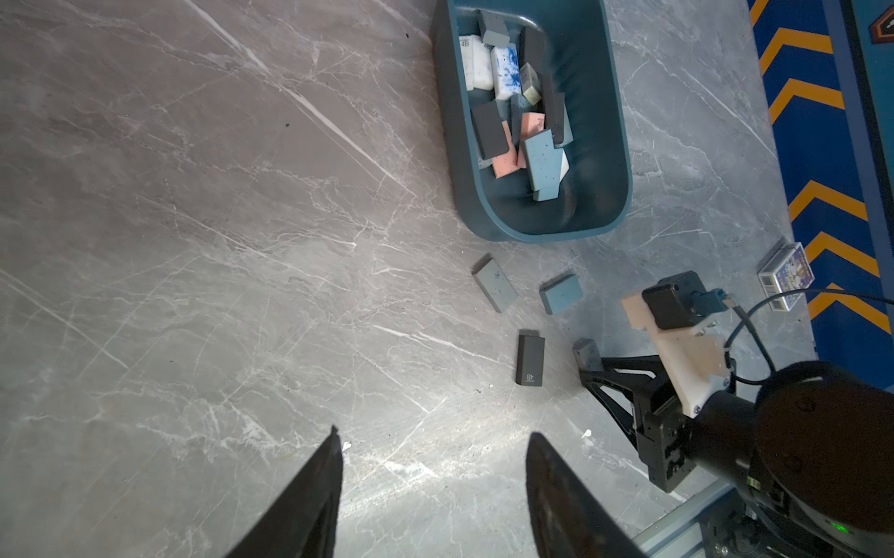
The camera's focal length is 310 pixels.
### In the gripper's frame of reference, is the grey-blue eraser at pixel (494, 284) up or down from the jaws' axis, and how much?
2.1 inches down

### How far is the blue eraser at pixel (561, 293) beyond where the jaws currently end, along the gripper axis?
Approx. 8.5 inches

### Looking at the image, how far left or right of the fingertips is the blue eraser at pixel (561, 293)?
5.1 inches to the right

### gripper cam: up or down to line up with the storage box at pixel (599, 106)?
Up

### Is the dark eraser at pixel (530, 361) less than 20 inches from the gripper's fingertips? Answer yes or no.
Yes

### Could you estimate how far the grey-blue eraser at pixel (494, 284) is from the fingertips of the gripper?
Approx. 8.3 inches

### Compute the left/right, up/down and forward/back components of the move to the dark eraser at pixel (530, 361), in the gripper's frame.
3.5 inches to the right; 4.7 inches down; 6.8 inches forward

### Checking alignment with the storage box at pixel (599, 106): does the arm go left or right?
Right

